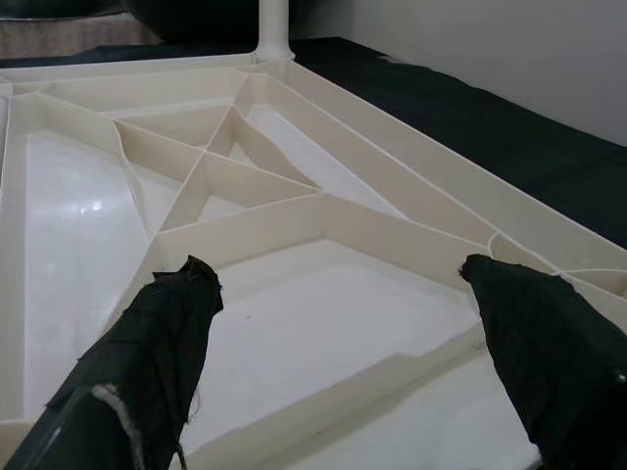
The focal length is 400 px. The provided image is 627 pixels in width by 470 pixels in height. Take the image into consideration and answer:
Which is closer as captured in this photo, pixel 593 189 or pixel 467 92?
pixel 593 189

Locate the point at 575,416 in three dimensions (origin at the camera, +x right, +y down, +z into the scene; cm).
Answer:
(4.1, 2.9, 6.5)

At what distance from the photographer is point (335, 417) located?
0.476 ft

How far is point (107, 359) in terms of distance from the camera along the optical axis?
0.200 feet

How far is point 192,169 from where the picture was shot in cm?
25.7

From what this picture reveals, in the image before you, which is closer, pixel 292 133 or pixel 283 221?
pixel 283 221

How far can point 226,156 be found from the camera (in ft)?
1.010

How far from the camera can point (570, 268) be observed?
0.216m

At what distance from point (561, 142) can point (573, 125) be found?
0.098 metres

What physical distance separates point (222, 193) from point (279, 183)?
4.3 centimetres

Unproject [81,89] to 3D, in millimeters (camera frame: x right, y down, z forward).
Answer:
(-211, -131, 354)

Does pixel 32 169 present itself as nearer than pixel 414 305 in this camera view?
No

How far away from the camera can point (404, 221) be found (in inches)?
8.88

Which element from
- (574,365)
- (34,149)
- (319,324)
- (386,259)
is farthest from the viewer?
(34,149)

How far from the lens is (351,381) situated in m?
0.157

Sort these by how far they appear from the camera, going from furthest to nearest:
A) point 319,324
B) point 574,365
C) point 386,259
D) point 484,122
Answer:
point 484,122, point 386,259, point 319,324, point 574,365

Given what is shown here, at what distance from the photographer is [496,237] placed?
22.3 cm

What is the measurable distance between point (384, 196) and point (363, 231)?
0.210 feet

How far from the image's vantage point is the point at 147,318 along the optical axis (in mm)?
70

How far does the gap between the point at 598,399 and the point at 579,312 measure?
0.049 ft

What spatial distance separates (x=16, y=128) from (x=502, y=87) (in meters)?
0.538

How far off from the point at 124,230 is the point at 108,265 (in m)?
0.030

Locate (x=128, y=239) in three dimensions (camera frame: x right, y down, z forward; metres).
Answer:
(-0.105, 0.002, 0.221)
